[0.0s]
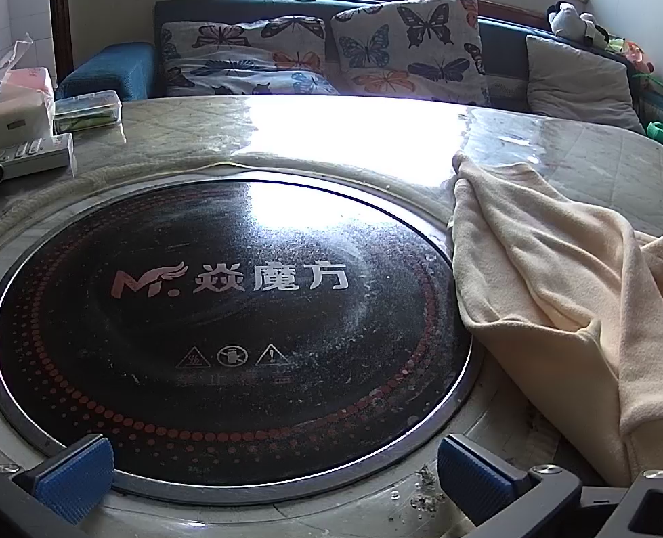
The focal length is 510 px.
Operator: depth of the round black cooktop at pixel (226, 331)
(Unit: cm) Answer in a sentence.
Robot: It's roughly 20.5 centimeters from the lens.
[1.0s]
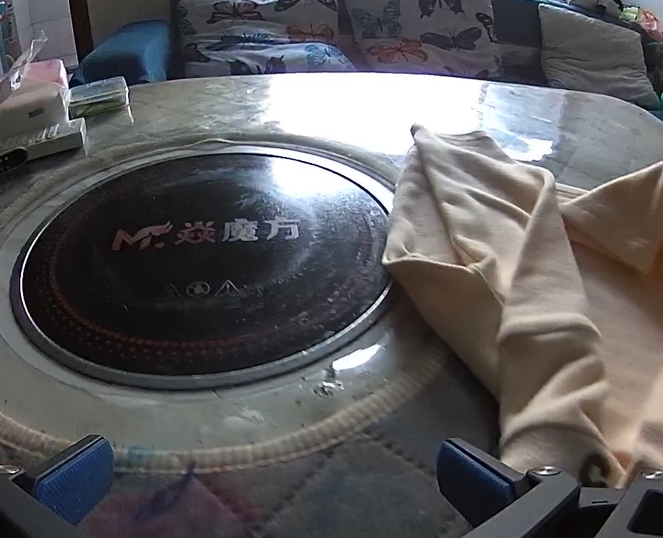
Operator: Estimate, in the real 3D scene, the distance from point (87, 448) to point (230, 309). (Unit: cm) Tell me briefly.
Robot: Straight line: 13.5 centimeters.
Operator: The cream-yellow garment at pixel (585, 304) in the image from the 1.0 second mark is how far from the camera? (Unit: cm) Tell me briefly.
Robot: Depth: 20.6 centimeters.
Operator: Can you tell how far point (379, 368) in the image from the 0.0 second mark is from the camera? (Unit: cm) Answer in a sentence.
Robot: Point (379, 368) in the image from the 0.0 second mark sits about 19.4 centimeters away.
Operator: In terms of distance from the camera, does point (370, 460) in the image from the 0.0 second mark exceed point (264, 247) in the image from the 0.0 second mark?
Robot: no
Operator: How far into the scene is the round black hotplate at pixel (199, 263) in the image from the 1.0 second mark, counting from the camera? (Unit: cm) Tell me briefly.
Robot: 27.1 centimeters or so.
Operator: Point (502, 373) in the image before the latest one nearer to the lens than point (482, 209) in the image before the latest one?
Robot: yes
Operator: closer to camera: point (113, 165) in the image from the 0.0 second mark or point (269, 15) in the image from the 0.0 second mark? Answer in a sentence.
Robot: Point (113, 165) in the image from the 0.0 second mark is in front.
